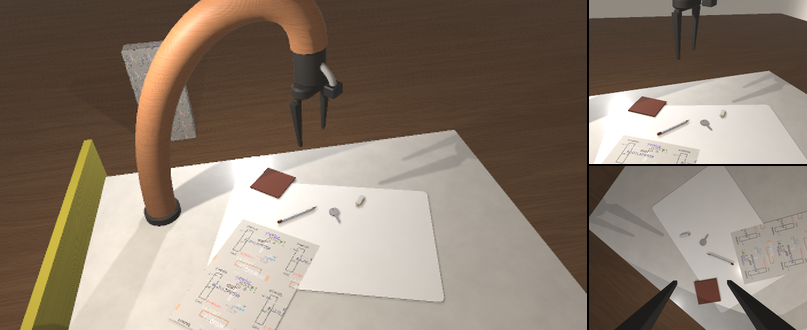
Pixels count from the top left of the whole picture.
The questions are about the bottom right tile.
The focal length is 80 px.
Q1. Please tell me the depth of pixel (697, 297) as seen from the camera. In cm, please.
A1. 33.4 centimetres

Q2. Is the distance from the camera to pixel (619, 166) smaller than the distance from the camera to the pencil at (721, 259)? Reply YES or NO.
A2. NO

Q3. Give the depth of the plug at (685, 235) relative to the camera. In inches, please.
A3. 13.0 inches

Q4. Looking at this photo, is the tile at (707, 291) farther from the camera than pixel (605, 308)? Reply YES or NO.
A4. NO

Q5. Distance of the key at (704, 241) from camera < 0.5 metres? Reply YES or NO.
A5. YES

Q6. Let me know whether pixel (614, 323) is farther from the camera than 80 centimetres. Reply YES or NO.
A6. YES

